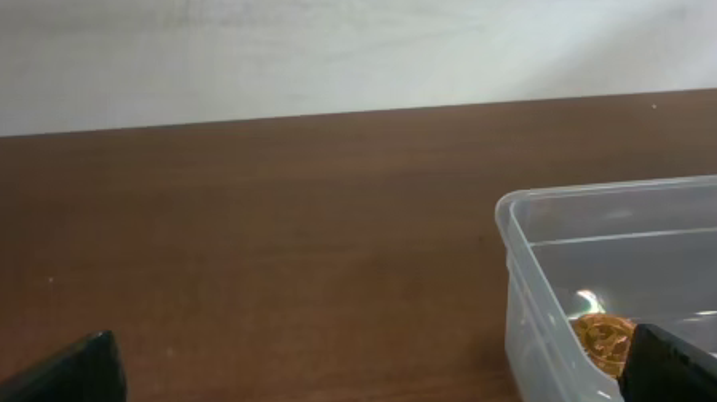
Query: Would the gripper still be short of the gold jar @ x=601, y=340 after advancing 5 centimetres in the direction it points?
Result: yep
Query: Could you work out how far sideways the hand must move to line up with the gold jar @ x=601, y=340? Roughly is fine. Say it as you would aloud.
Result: ten centimetres to the right
